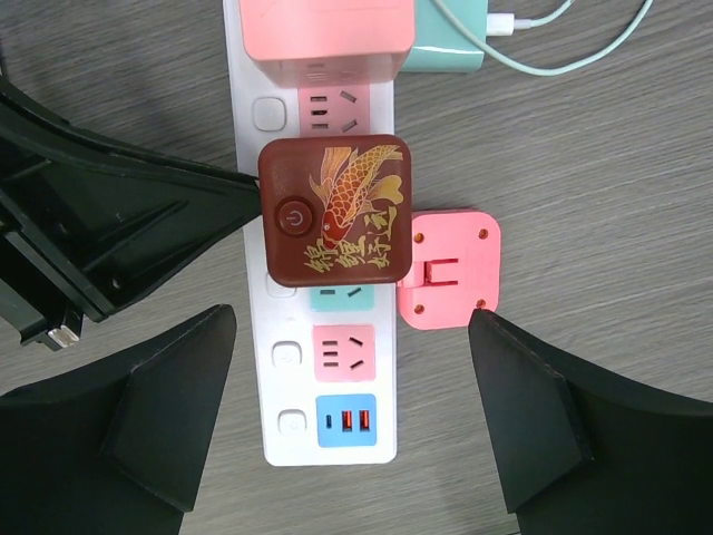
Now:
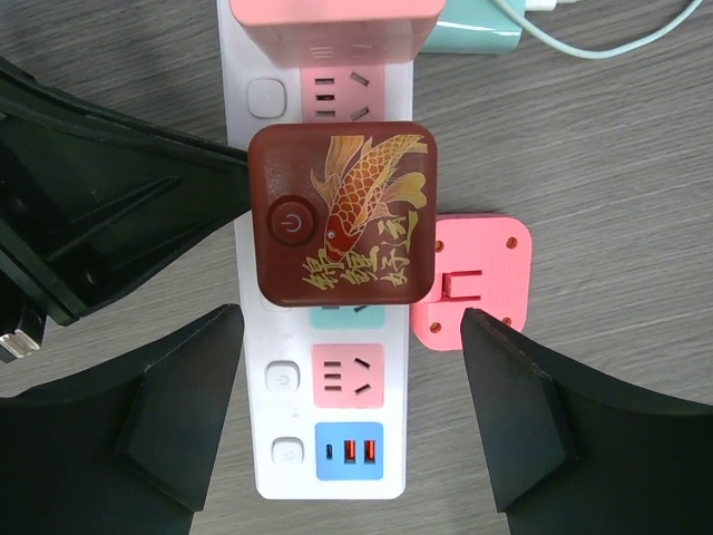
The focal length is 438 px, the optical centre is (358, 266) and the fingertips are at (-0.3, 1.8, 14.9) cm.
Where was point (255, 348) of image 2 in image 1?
[262, 330]
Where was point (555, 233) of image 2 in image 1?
[522, 225]
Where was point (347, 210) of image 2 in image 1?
[339, 207]
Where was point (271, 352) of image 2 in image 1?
[276, 334]
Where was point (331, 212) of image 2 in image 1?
[326, 208]
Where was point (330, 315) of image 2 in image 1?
[327, 300]
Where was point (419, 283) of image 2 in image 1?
[399, 266]
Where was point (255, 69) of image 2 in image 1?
[259, 89]
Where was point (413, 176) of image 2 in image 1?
[392, 178]
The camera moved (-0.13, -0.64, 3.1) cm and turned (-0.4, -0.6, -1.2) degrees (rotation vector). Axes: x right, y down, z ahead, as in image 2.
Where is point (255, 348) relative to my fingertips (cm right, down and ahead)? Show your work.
Same point in image 1: (262, 330)
Lens distortion: small
Corrected for the turn = (262, 330) rotated by (0.4, 0.6, 1.2) degrees = (266, 325)
Shift in y = 325 − 348 = -23 px
Pixels from centre = 325 − 266 = 59 px
Depth = (focal length × move down − pixels from centre × move ahead) / shift = (438 × (-0.64) − 59 × 3.1) / (-23) = (-280.32 − 182.9) / (-23) = -463.22 / (-23) = 20.1 cm
Right of the camera = (x − centre x) × depth / focal length = (255 − 358) × 20.1 / 438 = -4.7 cm
Down from the camera = (y − centre y) × depth / focal length = (348 − 266) × 20.1 / 438 = 3.8 cm
Offset = (right, down, depth) − fingertips = (-4.7, 3.8, 20.1) − (-0.3, 1.8, 14.9) = (-4.4, 2.0, 5.2) cm
Would the fingertips close on that exact spot? no
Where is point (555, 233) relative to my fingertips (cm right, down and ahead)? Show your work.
Same point in image 1: (522, 225)
Lens distortion: small
Corrected for the turn = (522, 225) rotated by (0.4, 0.6, 1.2) degrees = (528, 225)
Shift in x = 528 − 555 = -27 px
Pixels from centre = 528 − 358 = 170 px
Depth = (focal length × move right − pixels from centre × move ahead) / shift = (438 × (-0.13) − 170 × 3.1) / (-27) = (-56.94 − 527) / (-27) = -583.94 / (-27) = 21.6 cm
Right of the camera = (x − centre x) × depth / focal length = (555 − 358) × 21.6 / 438 = 9.7 cm
Down from the camera = (y − centre y) × depth / focal length = (233 − 266) × 21.6 / 438 = -1.6 cm
Offset = (right, down, depth) − fingertips = (9.7, -1.6, 21.6) − (-0.3, 1.8, 14.9) = (10.0, -3.4, 6.7) cm
Would the fingertips close on that exact spot? no
